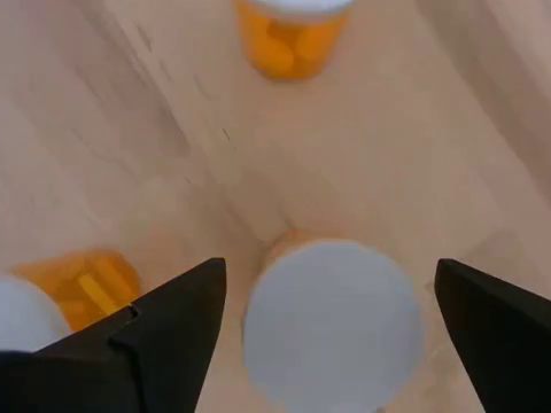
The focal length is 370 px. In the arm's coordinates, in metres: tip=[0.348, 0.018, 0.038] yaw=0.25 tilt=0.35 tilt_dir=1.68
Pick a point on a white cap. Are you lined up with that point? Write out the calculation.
White cap: pixel (332, 320)
Spot straight below the gripper: (334, 272)
Offset right in the picture ≈ -0.003 m
Offset up in the picture ≈ -0.008 m
Picture right, in the arm's axes = (cos(yaw), sin(yaw)) = (cos(0.25), sin(0.25)) = (0.969, 0.247)
Picture up, in the arm's axes = (-sin(yaw), cos(yaw)) = (-0.247, 0.969)
Move = offset right · picture right + offset up · picture up = -0.003 · (0.969, 0.247) + (-0.008) · (-0.247, 0.969) = (-0.001, -0.008) m
Target = tip + move = (0.348, 0.018) + (-0.001, -0.008) = (0.347, 0.010) m
Length of the move = √((-0.001)² + (-0.008)²) = 0.008 m
Lined up (within 0.02 m)? 0.008 < 0.02, so yes
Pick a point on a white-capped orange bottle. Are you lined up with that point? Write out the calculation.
White-capped orange bottle: pixel (292, 57)
Spot straight below the gripper: (334, 272)
Offset right in the picture ≈ -0.011 m
Offset up in the picture ≈ 0.075 m
Picture right, in the arm's axes = (cos(yaw), sin(yaw)) = (cos(0.25), sin(0.25)) = (0.969, 0.247)
Picture up, in the arm's axes = (-sin(yaw), cos(yaw)) = (-0.247, 0.969)
Move = offset right · picture right + offset up · picture up = -0.011 · (0.969, 0.247) + 0.075 · (-0.247, 0.969) = (-0.029, 0.070) m
Target = tip + move = (0.348, 0.018) + (-0.029, 0.070) = (0.319, 0.088) m
Length of the move = √((-0.029)² + 0.070²) = 0.076 m
Lined up (within 0.02 m)? 0.076 ≥ 0.02, so no
